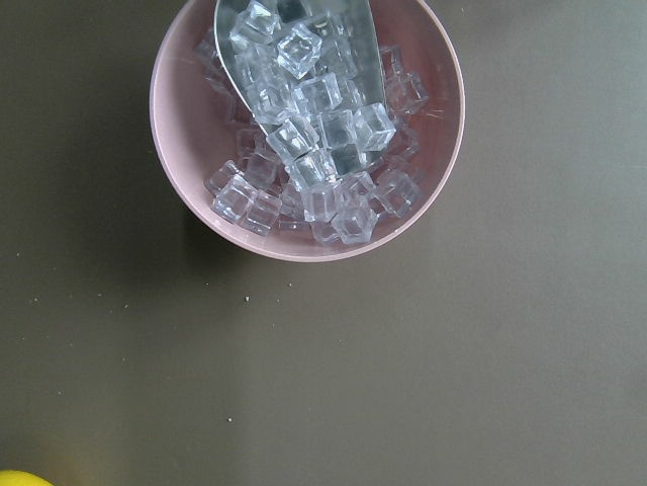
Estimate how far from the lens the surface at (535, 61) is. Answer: 0.400 m
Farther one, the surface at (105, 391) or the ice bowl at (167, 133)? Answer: The surface at (105, 391)
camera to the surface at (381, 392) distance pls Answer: 0.387 m
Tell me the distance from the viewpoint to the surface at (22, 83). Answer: 0.384 m
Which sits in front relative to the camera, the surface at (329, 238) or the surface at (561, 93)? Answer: The surface at (329, 238)
